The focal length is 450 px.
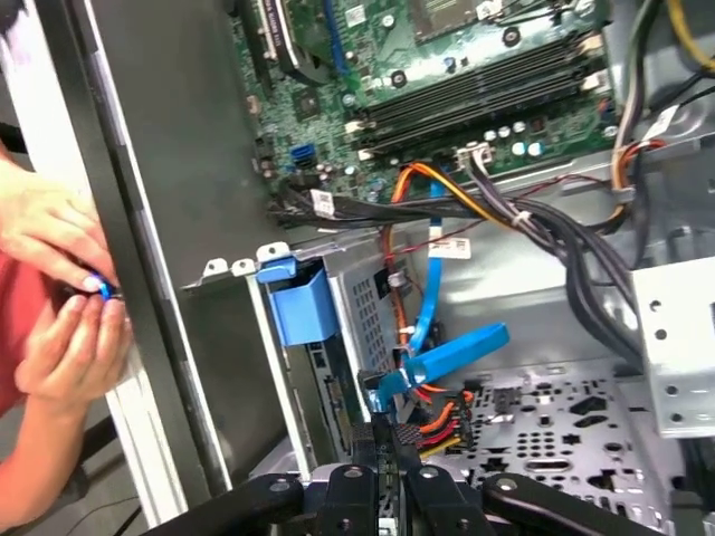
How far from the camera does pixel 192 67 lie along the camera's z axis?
0.290 metres

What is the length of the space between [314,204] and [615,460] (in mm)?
207

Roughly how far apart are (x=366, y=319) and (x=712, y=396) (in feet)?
0.469

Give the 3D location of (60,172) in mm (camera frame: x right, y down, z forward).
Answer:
(-313, -107, 468)

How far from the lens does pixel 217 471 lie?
0.227 m

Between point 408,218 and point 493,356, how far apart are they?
0.139 meters

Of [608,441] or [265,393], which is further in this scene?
[265,393]

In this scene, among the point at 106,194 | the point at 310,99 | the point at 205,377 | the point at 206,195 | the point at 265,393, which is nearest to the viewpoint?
the point at 106,194

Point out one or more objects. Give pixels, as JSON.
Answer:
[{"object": "loose flat blue cable", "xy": [447, 352]}]

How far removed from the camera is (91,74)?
20.6cm

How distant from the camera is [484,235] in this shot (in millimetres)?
321

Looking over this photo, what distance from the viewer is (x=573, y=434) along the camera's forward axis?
24.2 cm

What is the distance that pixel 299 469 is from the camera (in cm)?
22.3

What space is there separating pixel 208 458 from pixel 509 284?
0.227 meters

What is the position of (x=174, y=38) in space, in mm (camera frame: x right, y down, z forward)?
(-113, -147, 276)

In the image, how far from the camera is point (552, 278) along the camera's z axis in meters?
0.309

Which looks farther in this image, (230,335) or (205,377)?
(230,335)

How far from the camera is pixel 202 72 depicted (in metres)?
0.301
